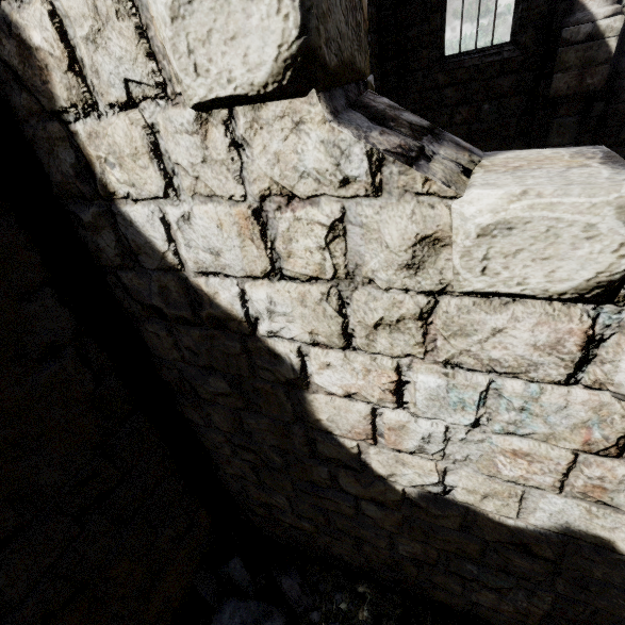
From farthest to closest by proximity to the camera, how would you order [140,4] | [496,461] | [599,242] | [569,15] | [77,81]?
[569,15], [496,461], [77,81], [140,4], [599,242]

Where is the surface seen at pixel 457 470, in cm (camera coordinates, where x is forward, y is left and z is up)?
(242, -102, -112)

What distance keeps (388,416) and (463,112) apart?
32.8ft

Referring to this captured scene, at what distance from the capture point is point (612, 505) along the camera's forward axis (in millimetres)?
2083

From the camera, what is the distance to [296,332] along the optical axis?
220 cm

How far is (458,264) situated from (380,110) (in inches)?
34.6

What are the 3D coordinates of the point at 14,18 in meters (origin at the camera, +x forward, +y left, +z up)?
(1.62, 1.43, 1.40)

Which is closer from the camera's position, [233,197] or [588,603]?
[233,197]

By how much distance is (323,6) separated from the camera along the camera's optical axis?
1.28 meters

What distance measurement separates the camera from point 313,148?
1.48m

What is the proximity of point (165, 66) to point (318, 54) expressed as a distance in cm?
71

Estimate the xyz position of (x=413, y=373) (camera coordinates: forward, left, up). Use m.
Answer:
(2.04, -0.60, -0.36)

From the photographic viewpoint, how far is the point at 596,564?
8.10ft

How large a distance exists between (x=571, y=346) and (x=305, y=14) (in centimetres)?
175

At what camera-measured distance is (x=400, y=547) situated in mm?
3513

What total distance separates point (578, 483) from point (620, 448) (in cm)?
41

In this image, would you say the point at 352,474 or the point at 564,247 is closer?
the point at 564,247

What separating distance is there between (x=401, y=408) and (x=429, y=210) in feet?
4.36

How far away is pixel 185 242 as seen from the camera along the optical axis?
6.81 ft

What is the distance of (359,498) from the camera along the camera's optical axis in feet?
10.5

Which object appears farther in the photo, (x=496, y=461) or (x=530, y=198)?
(x=496, y=461)

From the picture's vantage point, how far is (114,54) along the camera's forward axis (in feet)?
5.09

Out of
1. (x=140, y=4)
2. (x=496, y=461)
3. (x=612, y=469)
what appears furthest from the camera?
(x=496, y=461)
